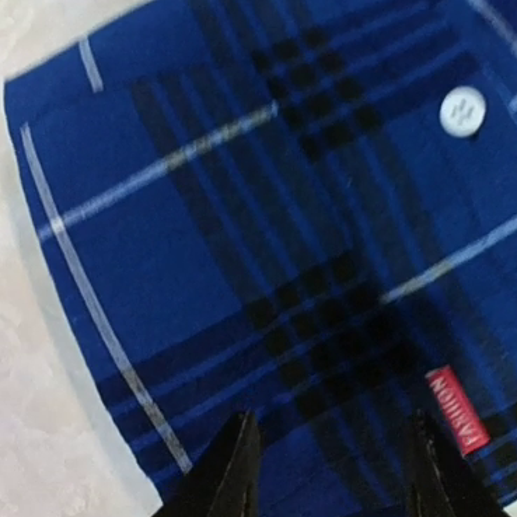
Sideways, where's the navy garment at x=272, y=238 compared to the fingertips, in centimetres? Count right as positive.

-1.6

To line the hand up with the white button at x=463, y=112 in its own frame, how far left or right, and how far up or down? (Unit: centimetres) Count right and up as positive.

(3.8, 5.1)

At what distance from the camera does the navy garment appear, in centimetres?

12.6

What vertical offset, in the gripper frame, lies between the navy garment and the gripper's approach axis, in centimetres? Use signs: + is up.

2.2

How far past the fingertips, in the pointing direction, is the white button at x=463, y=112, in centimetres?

6.8

